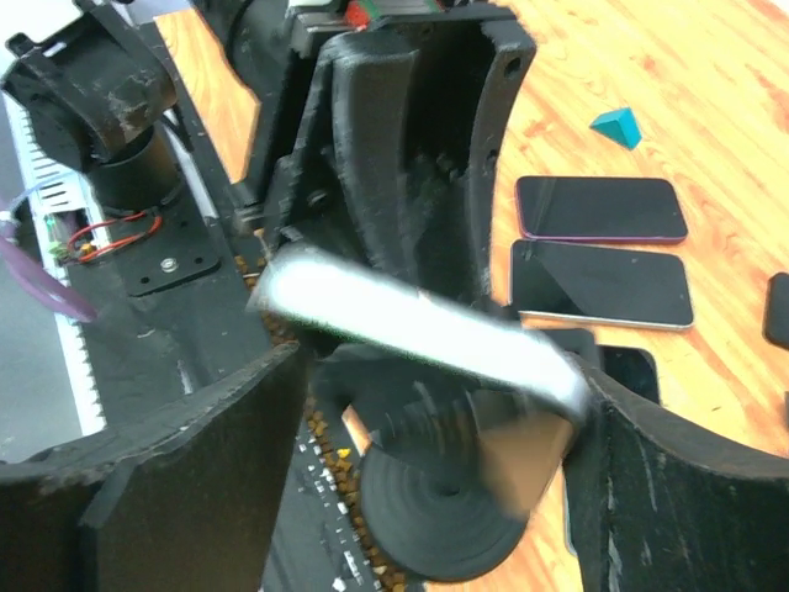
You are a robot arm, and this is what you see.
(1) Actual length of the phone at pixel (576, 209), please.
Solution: 14.7cm
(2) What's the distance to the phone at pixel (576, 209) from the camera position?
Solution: 46.4cm
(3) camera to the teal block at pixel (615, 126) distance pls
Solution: 51.4cm
